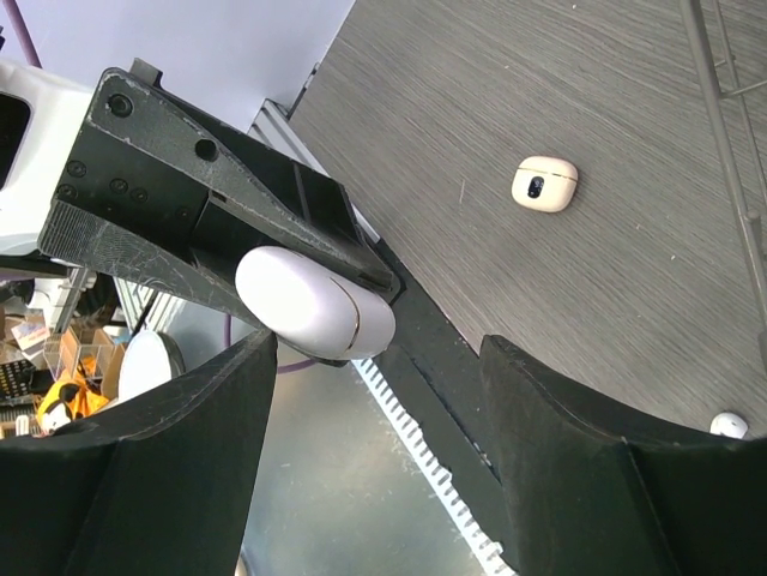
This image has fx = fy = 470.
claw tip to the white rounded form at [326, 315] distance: 2.0 cm
